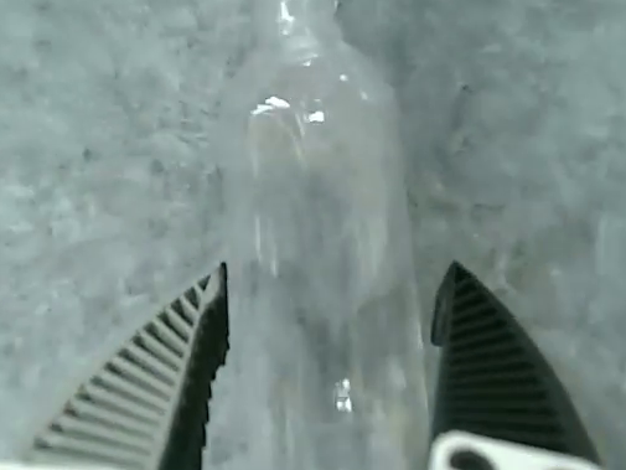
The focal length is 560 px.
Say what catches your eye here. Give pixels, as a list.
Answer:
- clear bottle (321, 207)

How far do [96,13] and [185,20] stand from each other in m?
0.02

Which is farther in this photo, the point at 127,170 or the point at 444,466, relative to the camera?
the point at 127,170

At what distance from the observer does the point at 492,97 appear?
0.14m

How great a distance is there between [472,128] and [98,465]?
0.11 metres

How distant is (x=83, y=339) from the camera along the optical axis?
0.446ft

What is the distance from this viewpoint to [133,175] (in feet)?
0.45

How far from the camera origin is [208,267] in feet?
0.45

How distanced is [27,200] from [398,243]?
9.3 centimetres

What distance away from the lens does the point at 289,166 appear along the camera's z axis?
13.6cm

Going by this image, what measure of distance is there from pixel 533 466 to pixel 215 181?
9.4cm

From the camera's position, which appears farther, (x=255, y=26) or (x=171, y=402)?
(x=255, y=26)

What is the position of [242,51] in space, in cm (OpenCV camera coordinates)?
(-1.8, -4.7, 14.1)

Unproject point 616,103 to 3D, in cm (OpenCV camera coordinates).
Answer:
(7.7, -3.4, 14.6)

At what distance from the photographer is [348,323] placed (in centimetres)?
13.8

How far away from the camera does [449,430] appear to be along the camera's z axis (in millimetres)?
86

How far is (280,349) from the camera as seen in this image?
137mm
